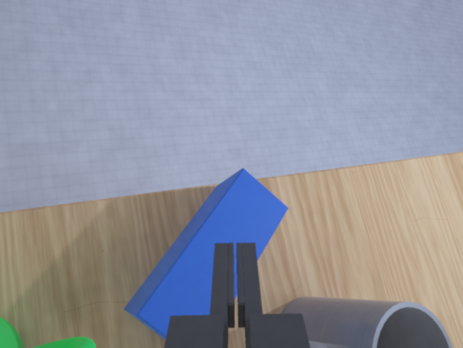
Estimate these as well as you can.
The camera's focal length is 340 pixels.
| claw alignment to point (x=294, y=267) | right: 5.4 cm; down: 11.4 cm |
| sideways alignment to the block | left: 2.4 cm |
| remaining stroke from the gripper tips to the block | 5.8 cm |
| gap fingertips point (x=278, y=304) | 16.7 cm |
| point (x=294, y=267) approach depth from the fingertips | 12.2 cm |
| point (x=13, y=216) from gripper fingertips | 16.6 cm |
